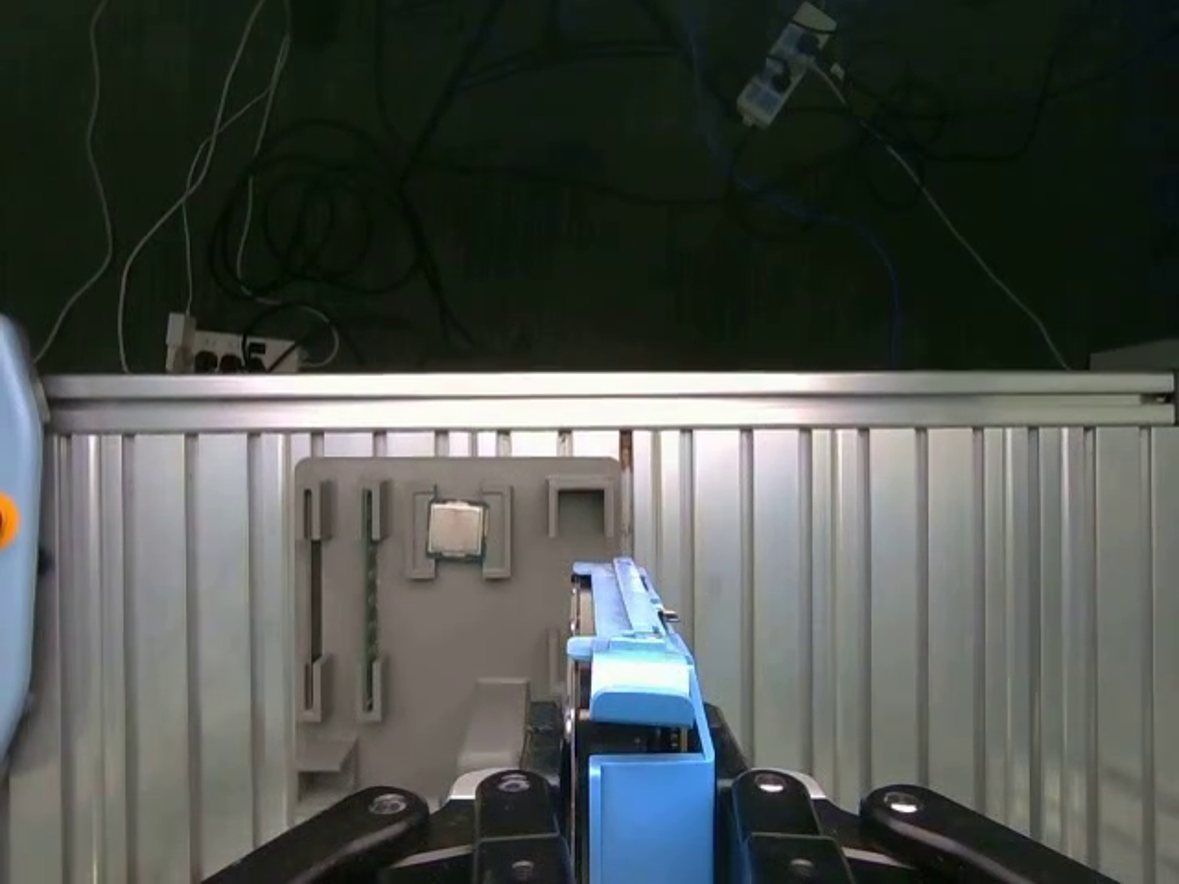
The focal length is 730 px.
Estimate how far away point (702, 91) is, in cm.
130.6
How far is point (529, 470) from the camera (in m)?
0.463
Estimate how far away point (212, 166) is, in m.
1.270
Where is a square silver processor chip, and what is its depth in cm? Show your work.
Position in the image: (455, 535)
Opposite edges: (428, 530), (485, 530)
Apparent size = 485 - 428 = 57 px
Actual size: about 3.5 cm
Depth = focal length * actual size / apparent size = 730 * 3.5 / 57 = 44.8 cm
